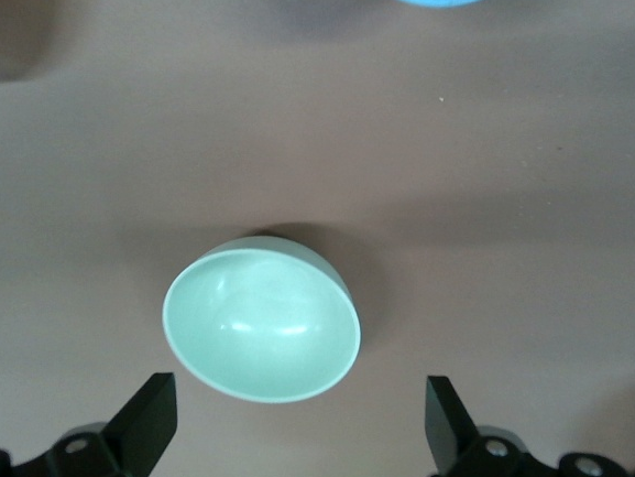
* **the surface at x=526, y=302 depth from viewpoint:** 326mm
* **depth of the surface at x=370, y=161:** 281mm
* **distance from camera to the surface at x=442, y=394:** 133mm
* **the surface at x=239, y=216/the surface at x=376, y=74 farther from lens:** the surface at x=239, y=216
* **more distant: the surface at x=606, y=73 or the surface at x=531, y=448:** the surface at x=531, y=448
